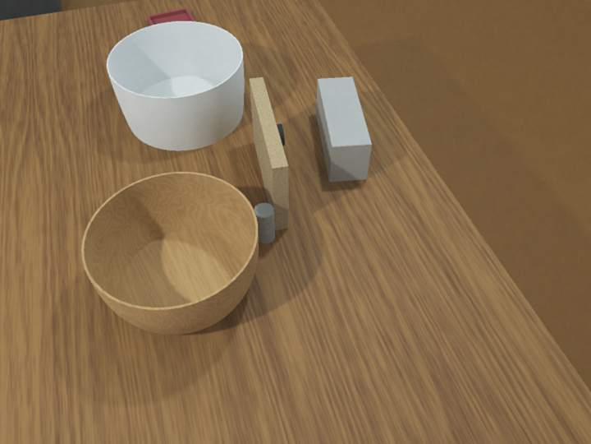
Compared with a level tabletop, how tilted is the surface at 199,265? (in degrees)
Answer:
0°.
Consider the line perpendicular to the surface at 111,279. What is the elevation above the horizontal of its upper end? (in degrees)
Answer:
22°.
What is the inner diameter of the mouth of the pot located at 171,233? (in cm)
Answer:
19.8 cm.
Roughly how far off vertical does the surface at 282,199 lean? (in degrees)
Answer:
0°.
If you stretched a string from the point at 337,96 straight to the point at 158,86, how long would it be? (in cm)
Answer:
34.3 cm.
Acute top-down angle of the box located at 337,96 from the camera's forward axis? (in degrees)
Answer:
6°.
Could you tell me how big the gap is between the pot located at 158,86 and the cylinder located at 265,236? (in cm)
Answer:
19.3 cm.
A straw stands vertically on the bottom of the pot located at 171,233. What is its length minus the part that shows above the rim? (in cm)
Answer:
9.3 cm.
